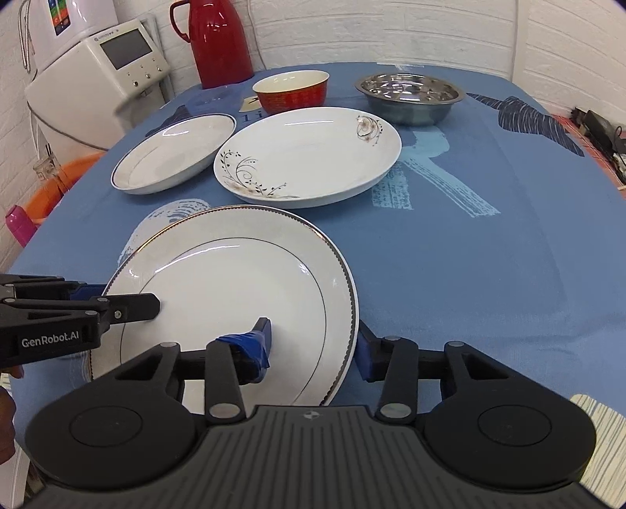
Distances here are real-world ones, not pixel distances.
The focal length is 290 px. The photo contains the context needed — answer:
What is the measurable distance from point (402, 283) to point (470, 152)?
0.206 meters

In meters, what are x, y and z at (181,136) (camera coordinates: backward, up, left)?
(-0.372, 0.173, 0.192)

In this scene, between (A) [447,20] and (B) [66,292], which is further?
(A) [447,20]

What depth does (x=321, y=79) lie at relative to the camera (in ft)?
1.209

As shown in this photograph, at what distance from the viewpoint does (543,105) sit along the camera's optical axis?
551 mm

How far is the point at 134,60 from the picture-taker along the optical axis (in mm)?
529

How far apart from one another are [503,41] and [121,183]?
864 millimetres

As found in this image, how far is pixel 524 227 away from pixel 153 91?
92.8cm

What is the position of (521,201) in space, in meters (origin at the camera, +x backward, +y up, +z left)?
(-0.225, 0.051, -0.200)

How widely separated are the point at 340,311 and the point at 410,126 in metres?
0.294

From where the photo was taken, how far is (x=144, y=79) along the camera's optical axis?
22.24 inches

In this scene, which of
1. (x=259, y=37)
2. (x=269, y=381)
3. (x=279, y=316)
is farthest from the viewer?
(x=259, y=37)

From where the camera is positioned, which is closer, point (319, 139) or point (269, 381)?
point (269, 381)

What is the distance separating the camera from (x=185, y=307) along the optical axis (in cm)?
16.9

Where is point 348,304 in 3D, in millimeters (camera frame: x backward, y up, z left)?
(-137, -23, -17)

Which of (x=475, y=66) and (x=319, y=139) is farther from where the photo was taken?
(x=475, y=66)

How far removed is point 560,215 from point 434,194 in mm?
138

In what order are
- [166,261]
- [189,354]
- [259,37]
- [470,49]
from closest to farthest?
[189,354], [166,261], [470,49], [259,37]

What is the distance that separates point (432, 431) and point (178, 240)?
19.0cm

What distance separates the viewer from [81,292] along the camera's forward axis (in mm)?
161

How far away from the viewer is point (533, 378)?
0.129 m

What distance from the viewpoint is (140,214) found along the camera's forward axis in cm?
28.3

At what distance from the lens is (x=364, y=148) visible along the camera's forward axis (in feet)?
0.943
